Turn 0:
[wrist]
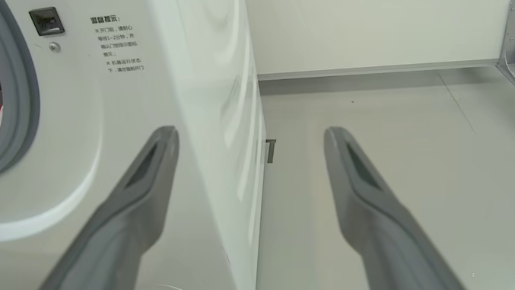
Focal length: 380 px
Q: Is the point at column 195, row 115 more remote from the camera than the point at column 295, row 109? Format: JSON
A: {"result": false}
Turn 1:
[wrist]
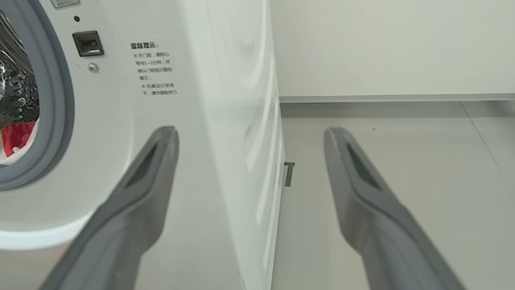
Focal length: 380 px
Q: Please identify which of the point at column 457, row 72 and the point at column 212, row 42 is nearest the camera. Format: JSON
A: {"result": "point at column 212, row 42"}
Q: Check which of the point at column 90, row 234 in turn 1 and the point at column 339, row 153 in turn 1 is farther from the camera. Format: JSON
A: {"result": "point at column 339, row 153 in turn 1"}
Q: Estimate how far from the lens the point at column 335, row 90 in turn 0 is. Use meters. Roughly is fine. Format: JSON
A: {"result_m": 1.06}
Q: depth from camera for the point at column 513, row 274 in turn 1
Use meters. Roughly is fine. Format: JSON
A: {"result_m": 0.62}
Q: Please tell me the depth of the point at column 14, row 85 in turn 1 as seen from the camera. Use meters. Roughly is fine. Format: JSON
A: {"result_m": 0.69}
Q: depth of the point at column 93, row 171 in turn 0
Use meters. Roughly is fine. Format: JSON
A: {"result_m": 0.35}
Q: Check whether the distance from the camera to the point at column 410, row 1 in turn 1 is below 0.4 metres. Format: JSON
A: {"result": false}
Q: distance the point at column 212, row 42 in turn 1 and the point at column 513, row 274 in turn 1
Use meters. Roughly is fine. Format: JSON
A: {"result_m": 0.62}
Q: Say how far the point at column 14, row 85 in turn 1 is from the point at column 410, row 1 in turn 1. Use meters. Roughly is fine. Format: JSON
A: {"result_m": 0.85}
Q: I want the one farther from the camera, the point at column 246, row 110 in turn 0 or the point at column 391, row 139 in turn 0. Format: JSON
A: {"result": "point at column 391, row 139 in turn 0"}
